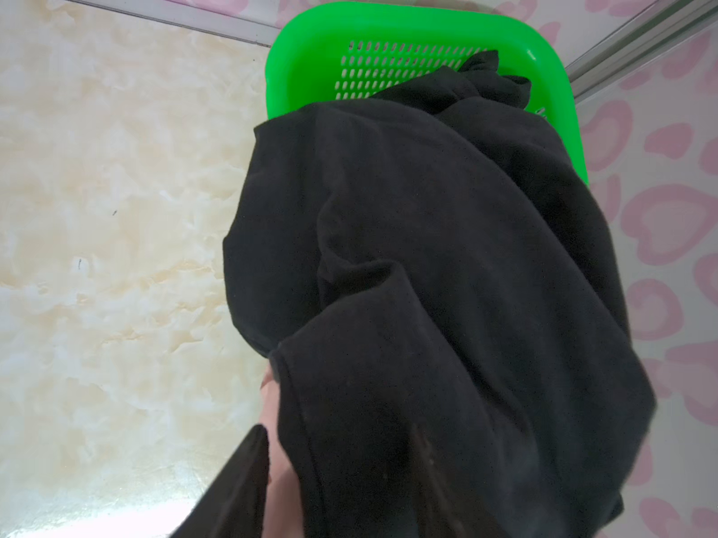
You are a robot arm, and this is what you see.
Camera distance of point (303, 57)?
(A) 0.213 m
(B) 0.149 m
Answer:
(A) 0.213 m
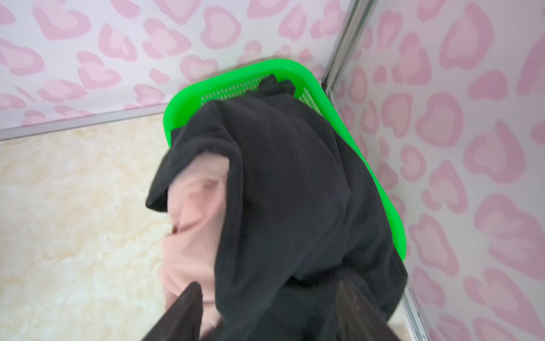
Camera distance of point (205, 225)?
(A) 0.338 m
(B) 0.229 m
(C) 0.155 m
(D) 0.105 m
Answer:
(C) 0.155 m
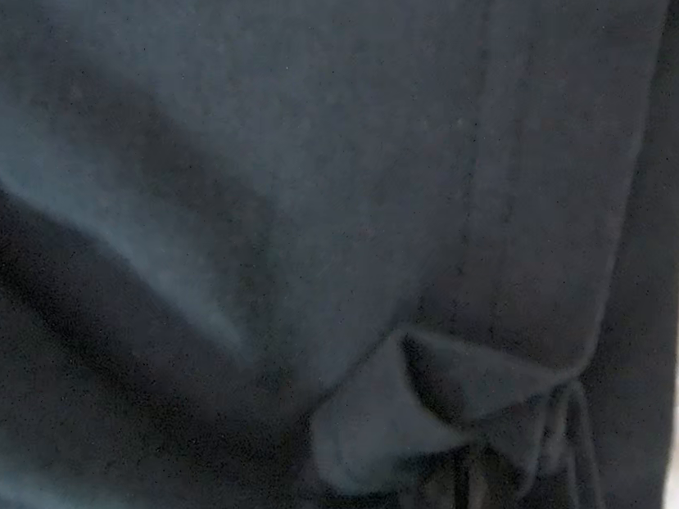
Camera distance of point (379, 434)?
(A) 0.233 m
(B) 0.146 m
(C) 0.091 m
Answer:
(C) 0.091 m
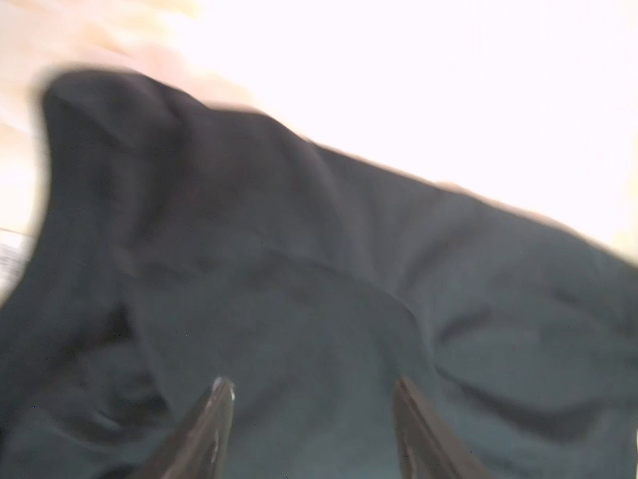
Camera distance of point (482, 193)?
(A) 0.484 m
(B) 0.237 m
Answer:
(B) 0.237 m
